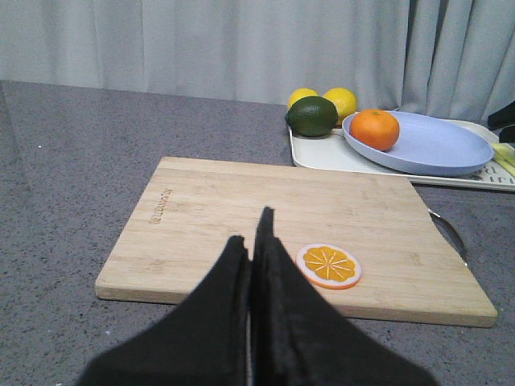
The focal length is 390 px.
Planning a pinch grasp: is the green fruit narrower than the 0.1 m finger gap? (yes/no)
yes

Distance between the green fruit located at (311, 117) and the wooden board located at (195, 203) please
That's roughly 0.285 m.

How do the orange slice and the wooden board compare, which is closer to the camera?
Closer: the orange slice

